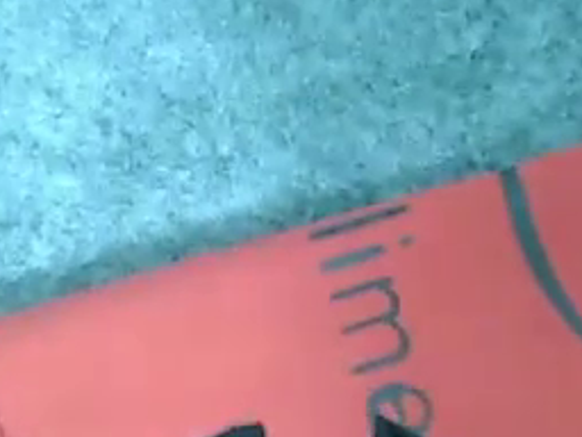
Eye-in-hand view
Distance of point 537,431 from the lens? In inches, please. About 7.5 in.
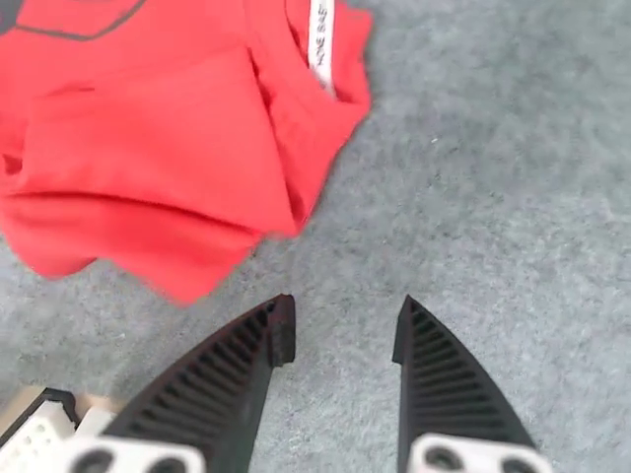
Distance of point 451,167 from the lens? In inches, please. About 9.6 in.
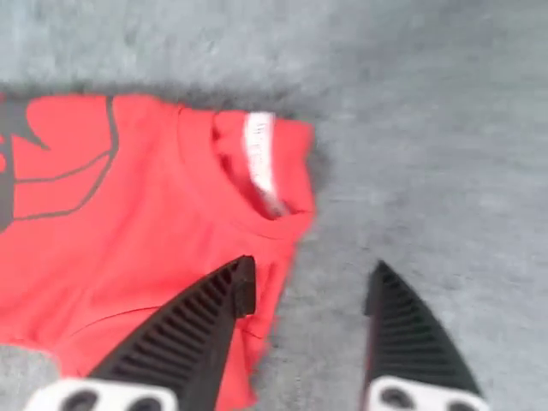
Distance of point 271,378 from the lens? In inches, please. About 9.7 in.
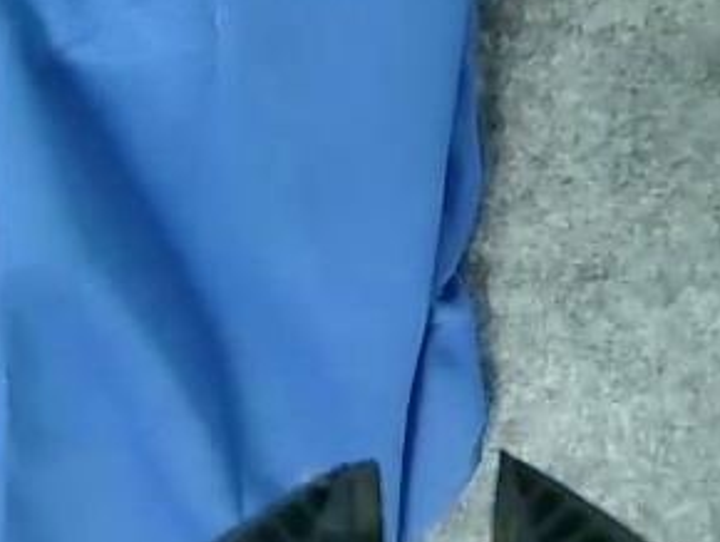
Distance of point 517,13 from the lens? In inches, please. About 9.0 in.
